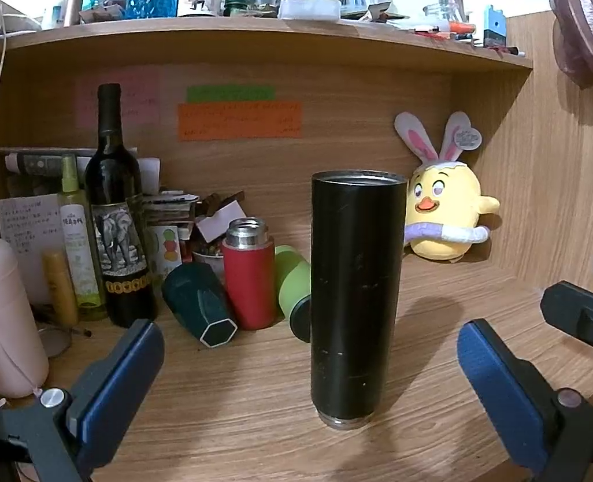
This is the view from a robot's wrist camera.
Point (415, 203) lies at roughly 63 cm from the camera.
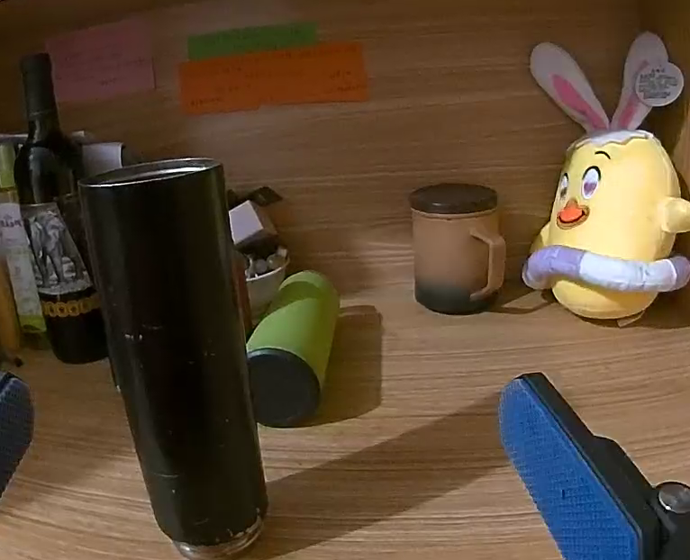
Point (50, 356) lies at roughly 52 cm from the camera.
